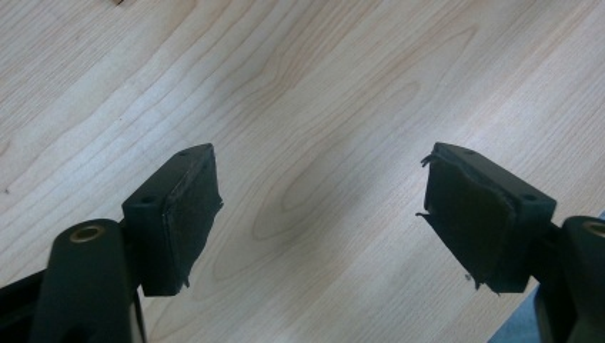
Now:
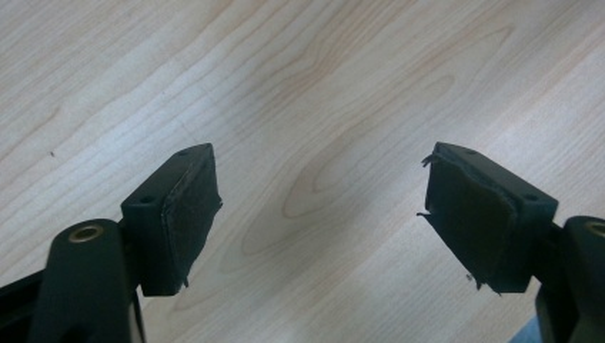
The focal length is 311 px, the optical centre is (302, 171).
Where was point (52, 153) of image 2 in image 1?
[6, 190]
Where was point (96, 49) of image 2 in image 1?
[44, 76]
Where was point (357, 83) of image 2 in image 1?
[321, 96]
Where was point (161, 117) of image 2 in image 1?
[120, 145]
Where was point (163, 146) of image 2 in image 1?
[124, 175]
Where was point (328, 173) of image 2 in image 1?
[296, 191]
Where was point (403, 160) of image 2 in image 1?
[371, 173]
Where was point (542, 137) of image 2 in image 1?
[510, 140]
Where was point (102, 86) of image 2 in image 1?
[54, 116]
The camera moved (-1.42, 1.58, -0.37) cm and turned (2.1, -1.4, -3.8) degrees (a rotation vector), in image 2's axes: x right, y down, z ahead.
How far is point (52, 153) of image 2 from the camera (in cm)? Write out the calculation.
In image 1: (6, 190)
Lens distortion: small
With the camera's turn undone = (6, 190) rotated by (-2.1, 1.4, 3.8) degrees = (19, 182)
Disparity in x = 19 - 52 = -33 px
Pixels from centre = 19 - 302 = -283 px
Depth = (focal length * move right - pixels from centre * move ahead) / disparity = (311 * (-1.42) - (-283) * (-0.37)) / (-33) = (-441.62 - 104.71) / (-33) = -546.33 / (-33) = 16.6 cm
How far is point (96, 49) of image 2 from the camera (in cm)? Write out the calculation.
In image 1: (44, 76)
Lens distortion: small
With the camera's turn undone = (44, 76) rotated by (-2.1, 1.4, 3.8) degrees = (66, 74)
Disparity in x = 66 - 96 = -30 px
Pixels from centre = 66 - 302 = -236 px
Depth = (focal length * move right - pixels from centre * move ahead) / disparity = (311 * (-1.42) - (-236) * (-0.37)) / (-30) = (-441.62 - 87.32) / (-30) = -528.94 / (-30) = 17.6 cm
